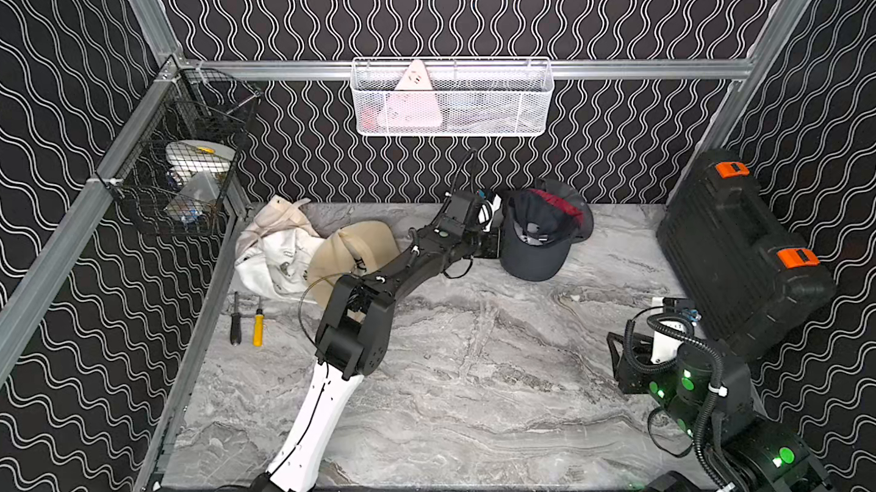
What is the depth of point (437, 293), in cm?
105.9
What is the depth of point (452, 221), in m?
0.850
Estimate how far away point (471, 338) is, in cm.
98.6
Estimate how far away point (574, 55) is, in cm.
95.9
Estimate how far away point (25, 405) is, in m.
0.605
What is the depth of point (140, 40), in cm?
86.5
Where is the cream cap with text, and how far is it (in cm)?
(279, 214), 115.2 cm
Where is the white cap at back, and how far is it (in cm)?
(279, 264), 104.7 cm
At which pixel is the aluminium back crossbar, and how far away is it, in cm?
(187, 66), 92.7 cm
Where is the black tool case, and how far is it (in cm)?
(721, 248), 89.1 cm
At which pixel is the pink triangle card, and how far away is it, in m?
(413, 103), 0.884 m
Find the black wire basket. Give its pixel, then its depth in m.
(179, 174), 0.843 m
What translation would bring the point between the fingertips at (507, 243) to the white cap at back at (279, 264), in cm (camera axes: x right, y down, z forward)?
-52.2, 4.7, 1.8
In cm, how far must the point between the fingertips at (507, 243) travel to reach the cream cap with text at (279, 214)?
57.7
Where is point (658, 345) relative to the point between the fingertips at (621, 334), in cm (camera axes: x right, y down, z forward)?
1.7, 0.1, -8.4
